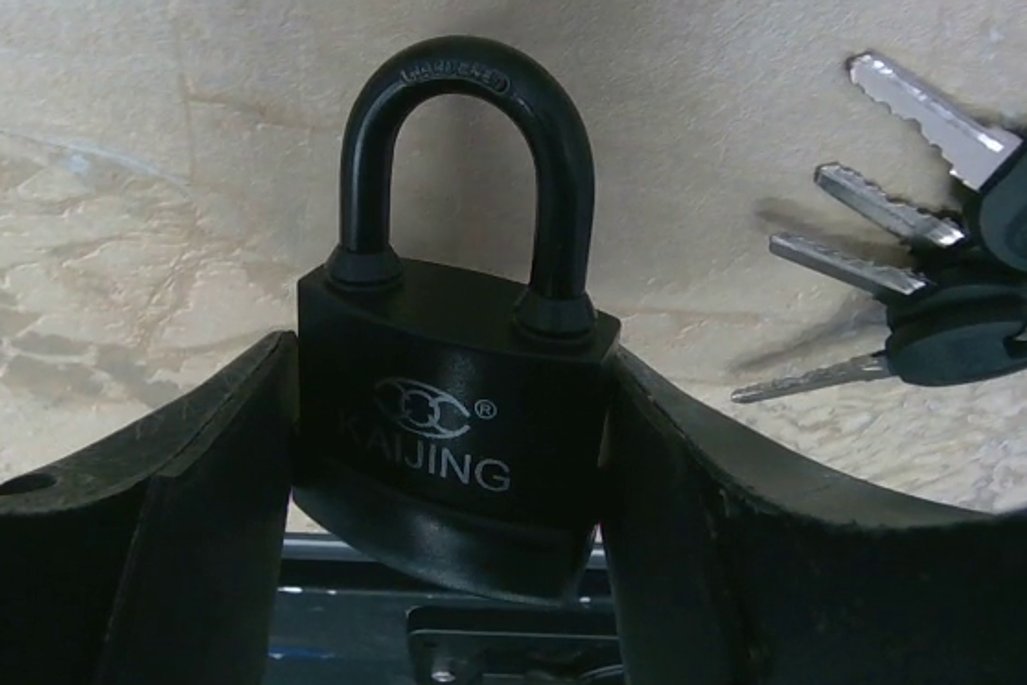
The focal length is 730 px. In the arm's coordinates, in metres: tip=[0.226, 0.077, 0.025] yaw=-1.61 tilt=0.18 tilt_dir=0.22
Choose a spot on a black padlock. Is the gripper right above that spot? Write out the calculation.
Black padlock: pixel (455, 365)
Spot straight below the gripper: (445, 350)
Error right in the image ~ 0.003 m
Error up in the image ~ 0.028 m, after correcting for the viewing angle (in raw pixels, the point is below the landing spot)
Image right, in the arm's axes = (cos(yaw), sin(yaw)) = (cos(-1.61), sin(-1.61)) = (-0.039, -0.999)
Image up, in the arm's axes = (-sin(yaw), cos(yaw)) = (0.999, -0.039)
Move = error right * image right + error up * image up = 0.003 * (-0.039, -0.999) + 0.028 * (0.999, -0.039) = (0.028, -0.004) m
New position = tip + move = (0.226, 0.077) + (0.028, -0.004) = (0.254, 0.073) m
Length of the move = sqrt(0.028**2 + (-0.004)**2) = 0.028 m
Lined up (within 0.02 m)? 0.028 >= 0.02, so no
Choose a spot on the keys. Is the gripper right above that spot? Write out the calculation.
Keys: pixel (954, 326)
Spot straight below the gripper: (445, 350)
Error right in the image ~ 0.101 m
Error up in the image ~ 0.009 m
Image right, in the arm's axes = (cos(yaw), sin(yaw)) = (cos(-1.61), sin(-1.61)) = (-0.039, -0.999)
Image up, in the arm's axes = (-sin(yaw), cos(yaw)) = (0.999, -0.039)
Move = error right * image right + error up * image up = 0.101 * (-0.039, -0.999) + 0.009 * (0.999, -0.039) = (0.005, -0.101) m
New position = tip + move = (0.226, 0.077) + (0.005, -0.101) = (0.231, -0.024) m
Length of the move = sqrt(0.005**2 + (-0.101)**2) = 0.101 m
Lined up (within 0.02 m)? 0.101 >= 0.02, so no
